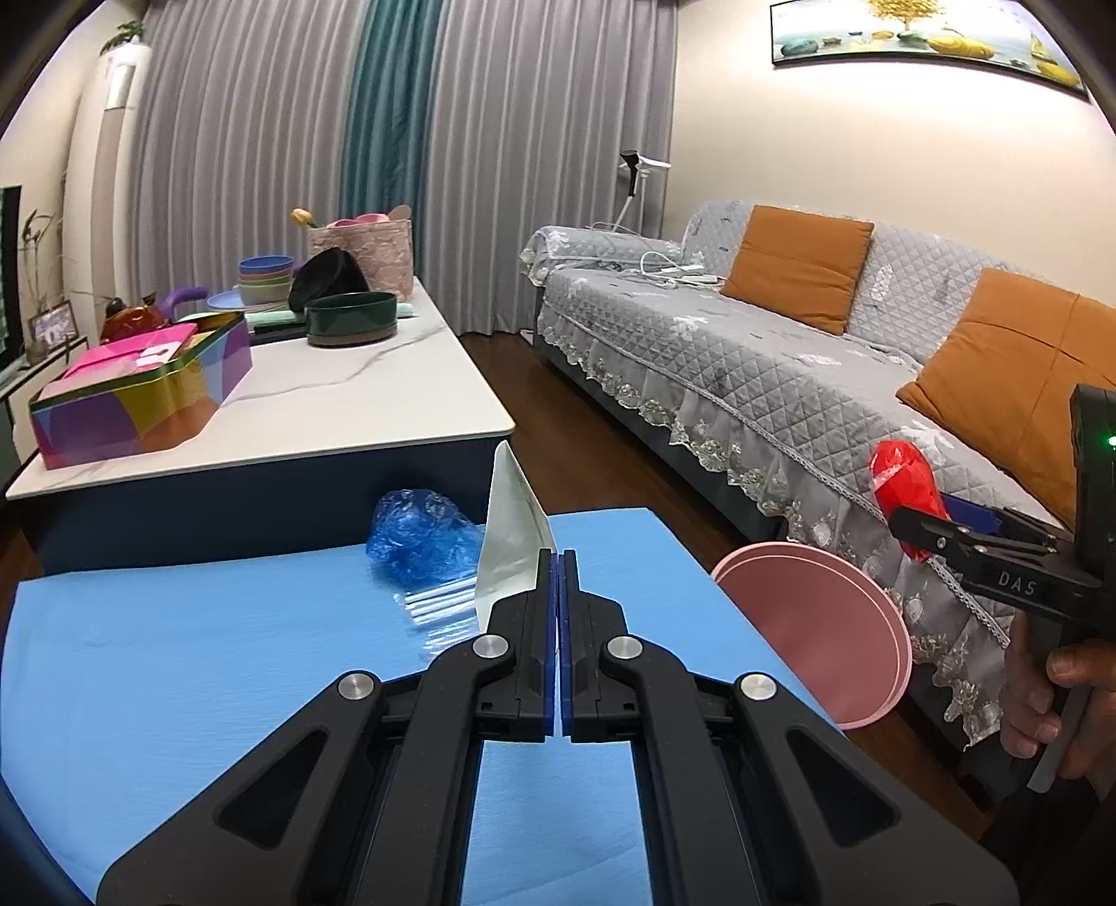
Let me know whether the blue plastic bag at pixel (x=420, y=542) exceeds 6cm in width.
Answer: Yes
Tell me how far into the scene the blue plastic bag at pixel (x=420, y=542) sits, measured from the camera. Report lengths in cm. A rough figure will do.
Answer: 30cm
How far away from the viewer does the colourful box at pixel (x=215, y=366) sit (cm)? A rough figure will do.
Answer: 33cm
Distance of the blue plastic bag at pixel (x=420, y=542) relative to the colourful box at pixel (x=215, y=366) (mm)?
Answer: 291mm
